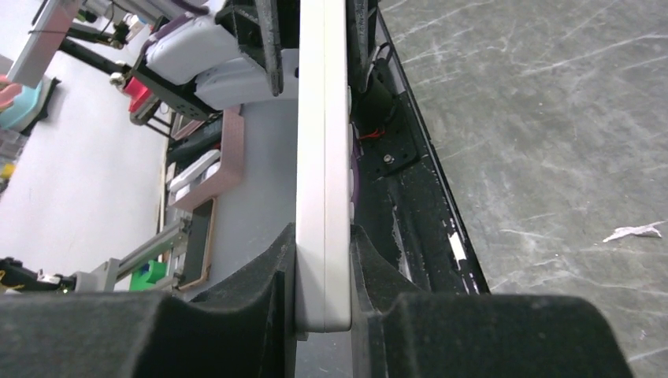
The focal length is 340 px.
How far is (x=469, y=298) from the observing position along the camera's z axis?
0.033 metres

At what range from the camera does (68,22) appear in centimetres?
73.6

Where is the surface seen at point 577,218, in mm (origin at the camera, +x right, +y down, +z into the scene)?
(206, 27, 294)

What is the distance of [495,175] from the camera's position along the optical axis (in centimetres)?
35.4

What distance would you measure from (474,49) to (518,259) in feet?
0.885

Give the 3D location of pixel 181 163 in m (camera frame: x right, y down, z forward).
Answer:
(-0.350, -0.053, 0.752)

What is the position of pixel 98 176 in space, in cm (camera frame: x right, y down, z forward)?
(-192.2, -9.0, 268.8)

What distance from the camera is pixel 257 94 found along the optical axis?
1.534 feet

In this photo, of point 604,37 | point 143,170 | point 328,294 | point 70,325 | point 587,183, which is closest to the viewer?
point 70,325

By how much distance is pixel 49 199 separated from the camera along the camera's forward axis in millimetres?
2367

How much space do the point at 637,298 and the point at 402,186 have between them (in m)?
0.235

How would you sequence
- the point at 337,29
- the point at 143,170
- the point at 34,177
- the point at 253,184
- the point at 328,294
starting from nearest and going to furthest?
the point at 328,294 < the point at 337,29 < the point at 253,184 < the point at 34,177 < the point at 143,170

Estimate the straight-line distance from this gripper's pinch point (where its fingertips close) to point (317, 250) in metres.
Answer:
0.033

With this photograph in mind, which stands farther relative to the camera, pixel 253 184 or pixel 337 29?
pixel 253 184

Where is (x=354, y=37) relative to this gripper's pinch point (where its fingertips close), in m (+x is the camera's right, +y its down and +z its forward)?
(0.012, -0.089, 0.011)

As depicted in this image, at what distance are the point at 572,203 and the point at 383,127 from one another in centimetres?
23.6

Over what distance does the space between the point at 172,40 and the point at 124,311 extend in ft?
1.435

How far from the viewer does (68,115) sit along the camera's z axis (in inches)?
108.60

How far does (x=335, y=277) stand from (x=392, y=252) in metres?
0.284

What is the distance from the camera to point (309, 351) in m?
0.407

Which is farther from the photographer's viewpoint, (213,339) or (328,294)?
(328,294)

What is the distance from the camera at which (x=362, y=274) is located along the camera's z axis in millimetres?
90

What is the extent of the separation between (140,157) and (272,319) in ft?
11.386

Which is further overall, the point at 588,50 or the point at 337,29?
the point at 588,50

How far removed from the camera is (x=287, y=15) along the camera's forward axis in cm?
19.5

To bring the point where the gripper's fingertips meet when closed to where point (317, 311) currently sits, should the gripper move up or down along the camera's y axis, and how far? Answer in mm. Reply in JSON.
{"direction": "down", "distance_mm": 22}

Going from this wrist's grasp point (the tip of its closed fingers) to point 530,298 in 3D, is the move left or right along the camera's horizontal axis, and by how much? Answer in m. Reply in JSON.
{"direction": "right", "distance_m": 0.024}
